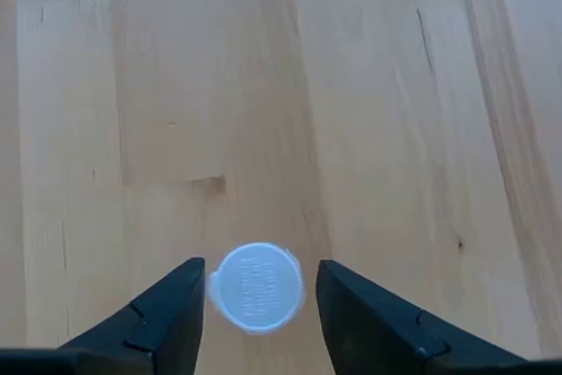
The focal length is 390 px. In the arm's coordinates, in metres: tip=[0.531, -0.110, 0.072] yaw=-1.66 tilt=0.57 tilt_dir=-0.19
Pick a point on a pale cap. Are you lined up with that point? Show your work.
Pale cap: at (256, 286)
Where the gripper would land: (257, 280)
Error right in the picture ~ -0.001 m
Error up in the picture ~ -0.002 m
Picture right, in the arm's axes = (cos(yaw), sin(yaw)) = (cos(-1.66), sin(-1.66)) = (-0.089, -0.996)
Picture up, in the arm's axes = (-sin(yaw), cos(yaw)) = (0.996, -0.089)
Move = error right * picture right + error up * picture up = -0.001 * (-0.089, -0.996) + (-0.002) * (0.996, -0.089) = (-0.002, 0.001) m
Goal = tip + move = (0.531, -0.110) + (-0.002, 0.001) = (0.529, -0.109) m
Length of the move = sqrt((-0.002)**2 + 0.001**2) = 0.002 m
Lined up (within 0.02 m)? 0.002 < 0.02, so yes
